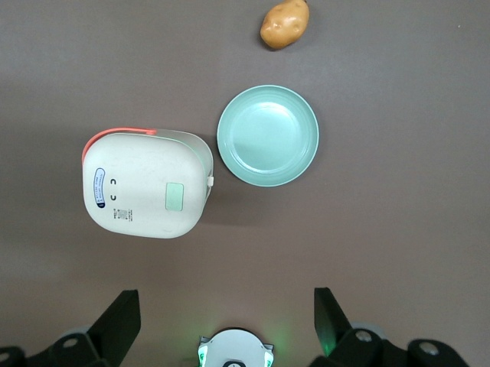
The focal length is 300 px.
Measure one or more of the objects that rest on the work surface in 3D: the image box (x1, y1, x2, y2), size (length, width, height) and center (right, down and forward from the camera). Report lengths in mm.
white rice cooker: [82, 128, 214, 239], [186, 161, 188], [-150, -18, 533] mm
turquoise plate: [217, 85, 318, 187], [194, 192, 18], [45, -94, 593] mm

